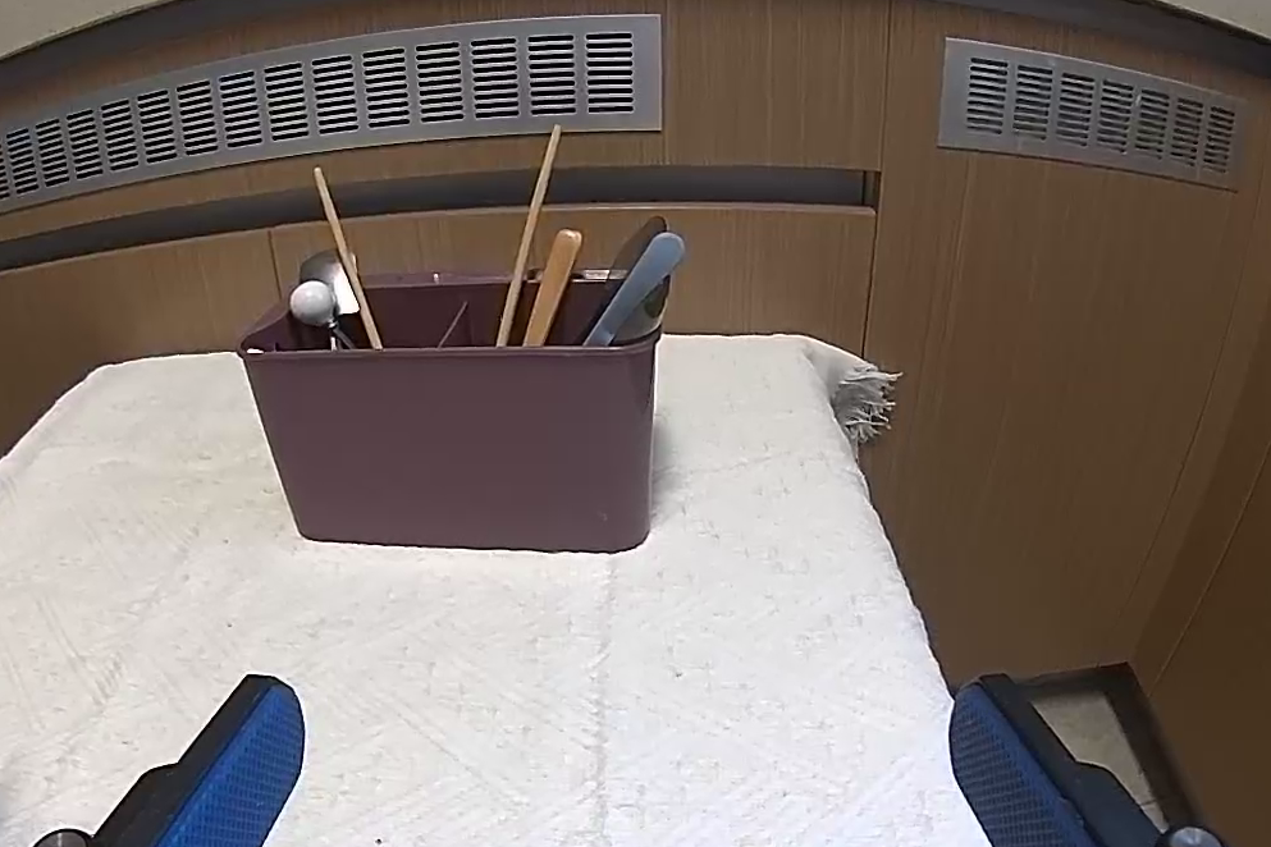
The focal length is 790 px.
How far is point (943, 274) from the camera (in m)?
0.535
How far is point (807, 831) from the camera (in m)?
0.235
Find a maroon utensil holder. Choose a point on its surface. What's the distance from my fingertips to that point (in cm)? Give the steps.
Where the fingertips would meet: pixel (631, 670), depth: about 12.9 cm
Maroon utensil holder: pixel (420, 442), depth: about 33.1 cm
Forward = object depth - fingertip depth = 33.1 - 12.9 = 20.2 cm
Right of the fingertips: about -8.9 cm
Down from the fingertips: about -4.1 cm
Total distance = sqrt(forward^2 + right^2 + down^2) = sqrt(20.2^2 + (-8.9)^2 + (-4.1)^2) = 22.5 cm
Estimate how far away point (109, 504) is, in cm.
39.2
